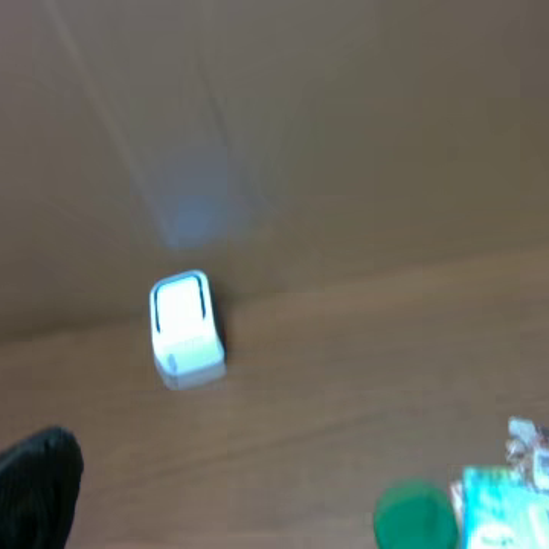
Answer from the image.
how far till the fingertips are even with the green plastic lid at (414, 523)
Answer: 19.9cm
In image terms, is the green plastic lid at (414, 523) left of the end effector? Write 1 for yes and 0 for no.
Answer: 0
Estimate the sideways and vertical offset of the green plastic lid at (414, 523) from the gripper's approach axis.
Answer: right by 7.2cm, then down by 26.9cm
